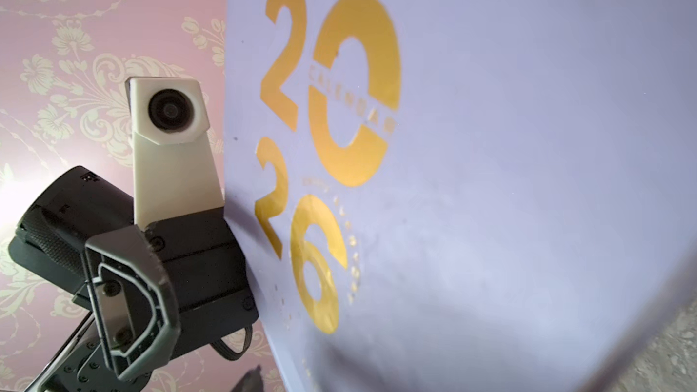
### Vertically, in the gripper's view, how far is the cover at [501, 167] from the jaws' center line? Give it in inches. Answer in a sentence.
Seen from the wrist camera, the cover at [501, 167] sits off the gripper axis vertically, at 2.9 inches up.

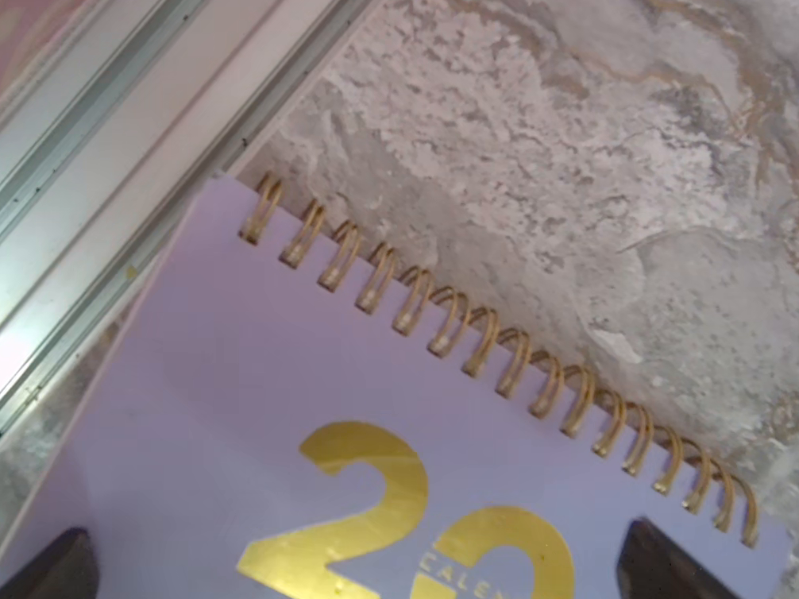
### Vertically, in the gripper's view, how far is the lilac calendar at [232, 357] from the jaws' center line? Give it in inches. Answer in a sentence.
Seen from the wrist camera, the lilac calendar at [232, 357] sits off the gripper axis vertically, at 1.0 inches up.

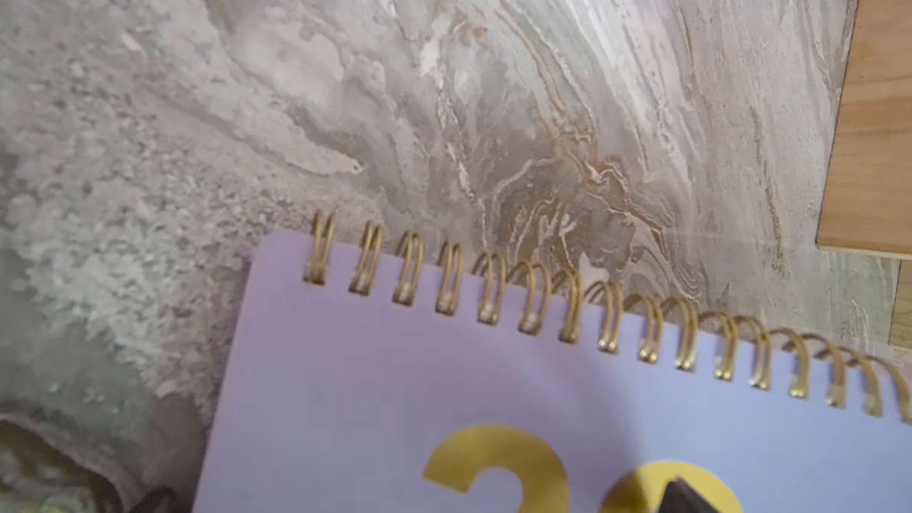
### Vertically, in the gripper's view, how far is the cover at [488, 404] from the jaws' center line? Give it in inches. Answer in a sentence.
Seen from the wrist camera, the cover at [488, 404] sits off the gripper axis vertically, at 0.5 inches up.

